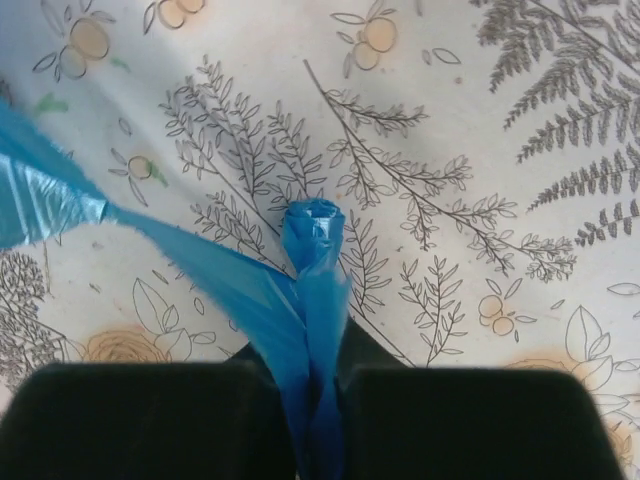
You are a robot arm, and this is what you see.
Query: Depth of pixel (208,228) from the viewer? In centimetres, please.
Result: About 14.6 cm.
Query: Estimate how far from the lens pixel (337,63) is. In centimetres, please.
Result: Around 12.6 cm.
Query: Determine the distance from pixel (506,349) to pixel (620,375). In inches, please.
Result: I get 1.9 in.
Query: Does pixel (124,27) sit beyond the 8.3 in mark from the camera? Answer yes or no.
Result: no
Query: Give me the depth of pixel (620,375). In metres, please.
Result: The camera is 0.158 m from pixel (620,375).
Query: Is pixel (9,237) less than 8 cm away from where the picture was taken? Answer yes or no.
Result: no
